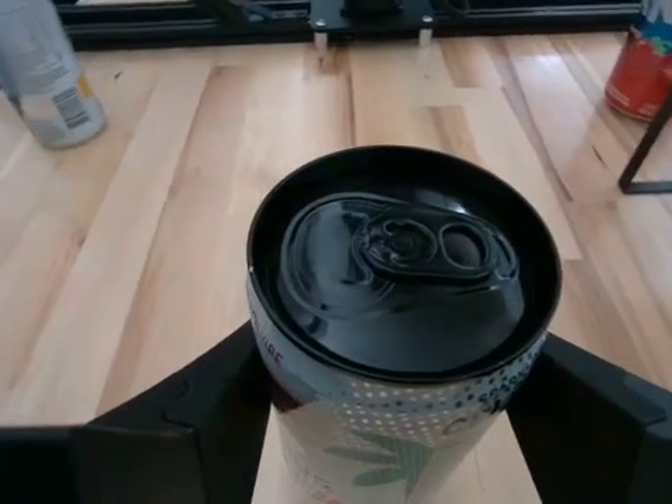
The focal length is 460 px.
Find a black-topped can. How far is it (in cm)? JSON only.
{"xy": [405, 261], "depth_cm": 7.9}
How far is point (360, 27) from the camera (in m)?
0.452
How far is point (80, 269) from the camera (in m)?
0.283
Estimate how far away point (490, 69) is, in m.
0.435
